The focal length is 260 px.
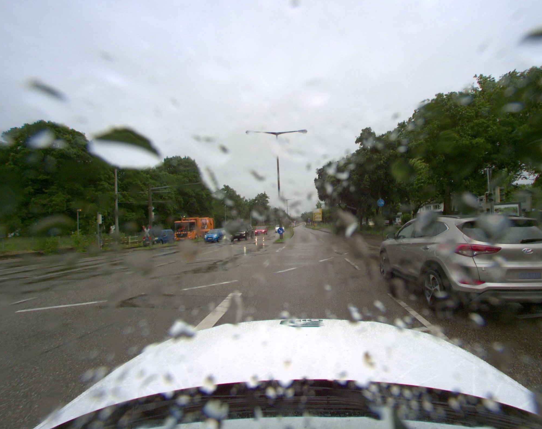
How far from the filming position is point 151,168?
196 feet

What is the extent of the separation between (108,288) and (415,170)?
835 inches

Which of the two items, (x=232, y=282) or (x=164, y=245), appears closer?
(x=232, y=282)

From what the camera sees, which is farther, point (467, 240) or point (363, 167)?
point (363, 167)

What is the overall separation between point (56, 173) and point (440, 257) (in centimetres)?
4728

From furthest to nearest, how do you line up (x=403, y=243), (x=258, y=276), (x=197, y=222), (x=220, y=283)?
(x=197, y=222)
(x=258, y=276)
(x=220, y=283)
(x=403, y=243)

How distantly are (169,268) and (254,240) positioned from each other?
13.7m

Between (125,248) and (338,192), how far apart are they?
90.0ft

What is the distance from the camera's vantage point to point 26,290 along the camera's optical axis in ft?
25.7

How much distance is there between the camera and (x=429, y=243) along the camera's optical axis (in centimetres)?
437

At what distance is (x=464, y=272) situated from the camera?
3.37m

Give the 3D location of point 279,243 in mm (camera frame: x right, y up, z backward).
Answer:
(780, -2348, -21667)

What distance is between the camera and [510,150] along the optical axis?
27228 millimetres

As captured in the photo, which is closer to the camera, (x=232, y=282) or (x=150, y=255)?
(x=232, y=282)

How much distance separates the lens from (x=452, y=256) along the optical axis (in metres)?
3.63

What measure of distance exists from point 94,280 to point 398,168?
25.4m

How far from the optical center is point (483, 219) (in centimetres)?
351

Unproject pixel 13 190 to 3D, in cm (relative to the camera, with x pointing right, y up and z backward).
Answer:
(-3190, 295, -3668)

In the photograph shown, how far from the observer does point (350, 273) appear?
763cm

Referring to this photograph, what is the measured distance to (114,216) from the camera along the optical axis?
48.8 meters

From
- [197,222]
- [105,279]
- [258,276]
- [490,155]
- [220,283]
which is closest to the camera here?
[220,283]

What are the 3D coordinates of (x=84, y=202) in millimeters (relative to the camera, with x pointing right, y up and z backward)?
(-26086, 1625, -40406)

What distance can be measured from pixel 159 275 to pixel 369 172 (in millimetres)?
24625
